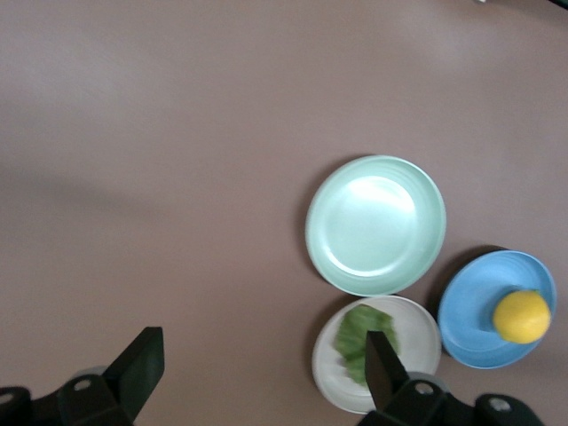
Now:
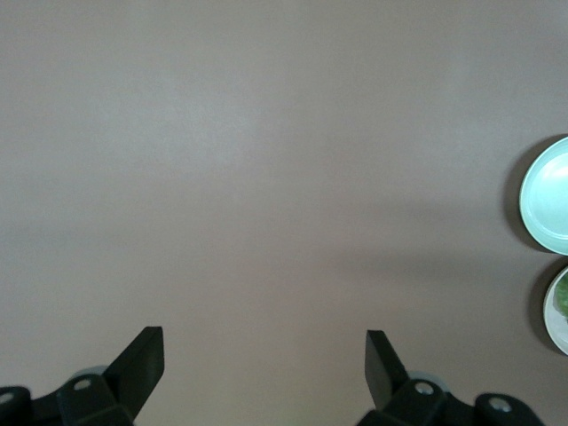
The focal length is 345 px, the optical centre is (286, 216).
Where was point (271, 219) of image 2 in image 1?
out of view
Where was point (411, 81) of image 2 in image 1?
[206, 40]
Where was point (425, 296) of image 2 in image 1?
[187, 316]
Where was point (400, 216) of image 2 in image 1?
[168, 211]
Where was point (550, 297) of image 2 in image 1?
[328, 335]
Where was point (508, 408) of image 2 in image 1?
on the gripper
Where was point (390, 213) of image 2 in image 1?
[155, 205]
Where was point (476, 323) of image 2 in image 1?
[244, 355]
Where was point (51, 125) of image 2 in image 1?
out of view
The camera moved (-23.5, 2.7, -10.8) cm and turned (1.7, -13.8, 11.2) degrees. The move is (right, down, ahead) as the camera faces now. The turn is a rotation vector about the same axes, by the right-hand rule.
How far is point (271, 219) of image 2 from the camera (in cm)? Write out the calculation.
Match in image 1: out of view, so can't triangulate
Depth ≈ 59.8 cm
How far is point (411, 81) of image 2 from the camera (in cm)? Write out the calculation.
Match in image 1: (206, 40)
Lens distortion: small
Corrected for the turn = (206, 40) rotated by (-1.7, 13.8, -11.2) degrees = (261, 69)
Shift in x = 261 - 411 = -150 px
Pixels from centre = 261 - 286 = -25 px
Depth = (focal length · move right - pixels from centre · move ahead) / shift = (345 · (-23.5) - (-25) · (-10.8)) / (-150) = (-8107.5 - 270) / (-150) = -8377.5 / (-150) = 55.9 cm
